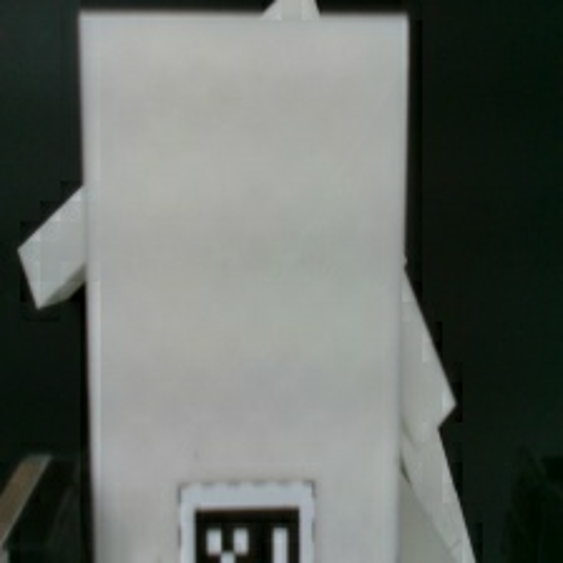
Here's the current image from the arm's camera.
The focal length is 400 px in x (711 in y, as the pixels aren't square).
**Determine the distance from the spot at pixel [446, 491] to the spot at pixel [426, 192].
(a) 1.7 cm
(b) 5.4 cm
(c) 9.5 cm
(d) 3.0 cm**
c

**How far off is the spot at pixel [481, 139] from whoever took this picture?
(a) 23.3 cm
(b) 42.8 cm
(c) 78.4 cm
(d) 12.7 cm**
a

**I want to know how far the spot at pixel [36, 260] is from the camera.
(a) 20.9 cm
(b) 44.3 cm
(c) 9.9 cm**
a

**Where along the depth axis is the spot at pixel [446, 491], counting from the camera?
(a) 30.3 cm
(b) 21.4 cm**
b

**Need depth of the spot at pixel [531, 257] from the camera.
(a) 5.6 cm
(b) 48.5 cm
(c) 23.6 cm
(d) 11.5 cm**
c

